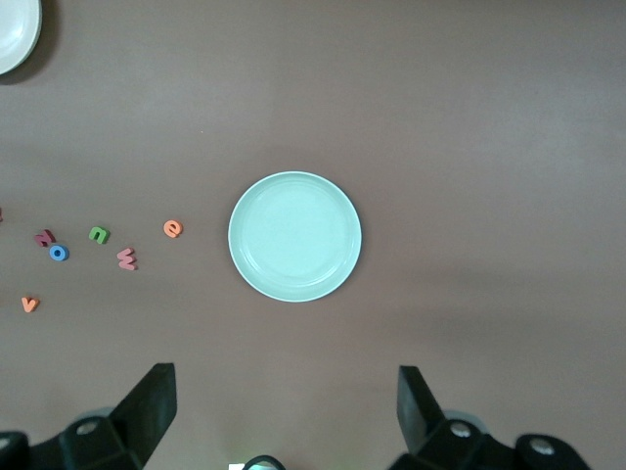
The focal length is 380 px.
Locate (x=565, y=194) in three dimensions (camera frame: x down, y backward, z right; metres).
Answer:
(-0.063, -0.563, 0.376)

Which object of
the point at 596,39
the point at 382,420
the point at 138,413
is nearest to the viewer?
the point at 138,413

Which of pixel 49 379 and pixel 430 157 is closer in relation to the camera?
pixel 430 157

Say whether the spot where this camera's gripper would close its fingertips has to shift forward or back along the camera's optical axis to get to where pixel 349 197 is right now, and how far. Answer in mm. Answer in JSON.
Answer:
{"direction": "forward", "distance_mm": 412}

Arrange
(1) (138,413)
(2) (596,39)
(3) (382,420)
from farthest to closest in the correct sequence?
(3) (382,420) > (2) (596,39) > (1) (138,413)

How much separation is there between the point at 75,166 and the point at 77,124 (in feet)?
0.209

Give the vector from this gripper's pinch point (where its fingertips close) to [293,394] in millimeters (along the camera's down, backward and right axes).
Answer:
(208, -478, -26)

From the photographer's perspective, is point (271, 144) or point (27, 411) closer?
point (271, 144)

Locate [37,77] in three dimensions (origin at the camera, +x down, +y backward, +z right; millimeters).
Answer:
(-236, -557, -412)

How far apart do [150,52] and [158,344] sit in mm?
458

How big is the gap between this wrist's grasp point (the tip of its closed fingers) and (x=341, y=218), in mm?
421

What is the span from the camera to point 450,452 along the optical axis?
0.312 feet

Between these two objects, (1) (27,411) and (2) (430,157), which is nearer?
(2) (430,157)

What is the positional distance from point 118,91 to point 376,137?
1.271ft

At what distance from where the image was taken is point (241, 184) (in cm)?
57.8

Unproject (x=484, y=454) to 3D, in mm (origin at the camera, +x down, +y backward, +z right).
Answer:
(57, -98, 44)

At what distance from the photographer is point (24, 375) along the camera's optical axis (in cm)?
65.3

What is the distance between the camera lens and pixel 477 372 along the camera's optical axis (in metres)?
0.622

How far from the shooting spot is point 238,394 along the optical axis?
64.5 centimetres

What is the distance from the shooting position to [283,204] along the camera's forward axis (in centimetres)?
57.5

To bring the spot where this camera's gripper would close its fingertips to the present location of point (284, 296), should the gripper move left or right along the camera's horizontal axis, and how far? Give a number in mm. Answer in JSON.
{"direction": "left", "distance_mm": 38}

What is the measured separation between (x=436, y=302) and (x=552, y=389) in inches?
9.86

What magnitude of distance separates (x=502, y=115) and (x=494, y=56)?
0.269 feet

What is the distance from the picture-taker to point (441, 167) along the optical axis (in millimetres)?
563

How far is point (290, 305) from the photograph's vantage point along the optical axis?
612 mm

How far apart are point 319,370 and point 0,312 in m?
0.545

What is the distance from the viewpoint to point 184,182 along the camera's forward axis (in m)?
0.580
